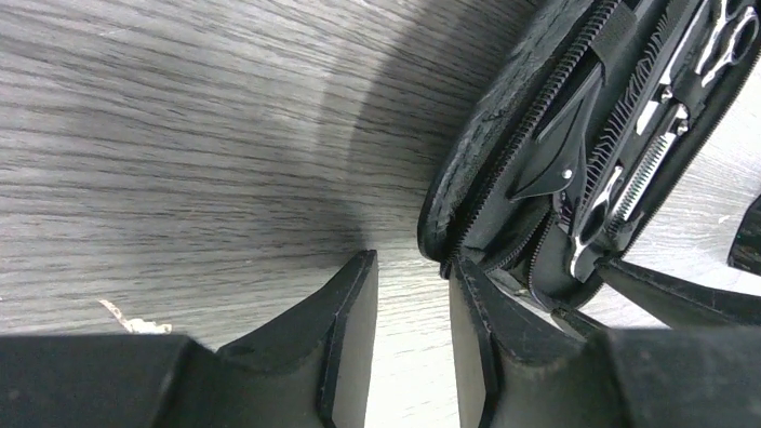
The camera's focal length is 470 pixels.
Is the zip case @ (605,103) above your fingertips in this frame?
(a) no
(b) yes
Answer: b
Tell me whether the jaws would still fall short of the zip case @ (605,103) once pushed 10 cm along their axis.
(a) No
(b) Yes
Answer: a
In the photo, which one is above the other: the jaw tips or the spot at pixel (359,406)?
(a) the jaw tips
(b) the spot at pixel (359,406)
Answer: a
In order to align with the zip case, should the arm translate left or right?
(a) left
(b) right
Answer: b
